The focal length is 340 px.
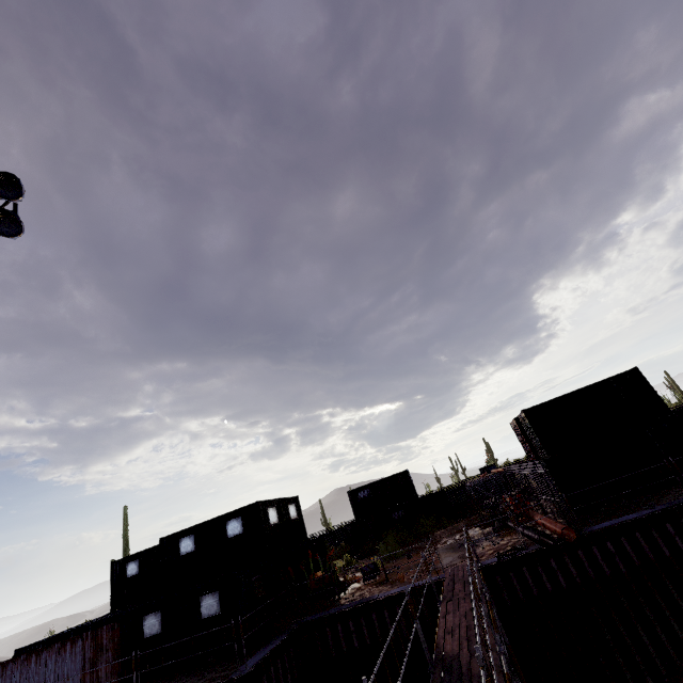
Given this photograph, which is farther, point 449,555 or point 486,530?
point 486,530

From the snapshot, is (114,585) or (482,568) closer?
(482,568)

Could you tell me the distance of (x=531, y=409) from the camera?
1888 centimetres

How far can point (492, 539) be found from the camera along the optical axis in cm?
1694

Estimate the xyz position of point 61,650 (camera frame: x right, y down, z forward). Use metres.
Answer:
(-12.38, 13.66, 15.09)

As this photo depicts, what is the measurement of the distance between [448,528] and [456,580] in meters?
15.7

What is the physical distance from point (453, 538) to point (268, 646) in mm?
13521

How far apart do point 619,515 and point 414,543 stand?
15666 mm

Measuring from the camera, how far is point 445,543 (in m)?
21.4

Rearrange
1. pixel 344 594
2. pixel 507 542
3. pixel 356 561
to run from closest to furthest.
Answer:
pixel 507 542
pixel 344 594
pixel 356 561

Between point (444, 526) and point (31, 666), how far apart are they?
25.3m

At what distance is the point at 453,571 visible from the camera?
1366 centimetres

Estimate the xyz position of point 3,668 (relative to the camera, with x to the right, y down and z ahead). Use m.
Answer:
(-15.45, 14.97, 15.62)

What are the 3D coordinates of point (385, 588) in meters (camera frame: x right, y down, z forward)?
(1.92, 10.70, 14.79)

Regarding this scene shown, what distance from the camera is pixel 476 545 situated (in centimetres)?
1662

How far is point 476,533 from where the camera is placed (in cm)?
2022

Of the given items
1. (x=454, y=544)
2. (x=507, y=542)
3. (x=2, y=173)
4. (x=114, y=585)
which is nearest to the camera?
(x=2, y=173)

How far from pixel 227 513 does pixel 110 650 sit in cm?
655

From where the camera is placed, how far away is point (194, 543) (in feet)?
57.6

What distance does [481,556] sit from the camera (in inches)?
567

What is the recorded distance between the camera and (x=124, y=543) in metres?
28.7

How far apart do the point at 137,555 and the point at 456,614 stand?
20.4 meters

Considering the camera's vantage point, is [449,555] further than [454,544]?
No
